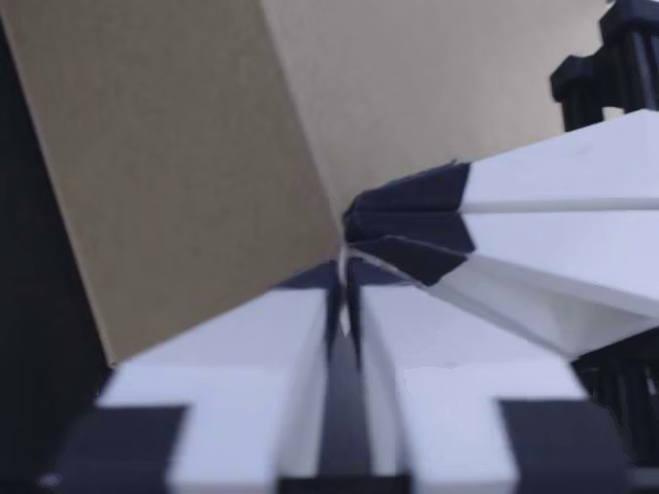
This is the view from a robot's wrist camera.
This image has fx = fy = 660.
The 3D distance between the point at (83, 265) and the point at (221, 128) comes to 8.4 centimeters.
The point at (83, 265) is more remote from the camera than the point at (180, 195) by 3.4 centimeters.
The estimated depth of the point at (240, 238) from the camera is 18.4 centimeters.
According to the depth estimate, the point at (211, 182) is 18.8 centimeters from the camera.
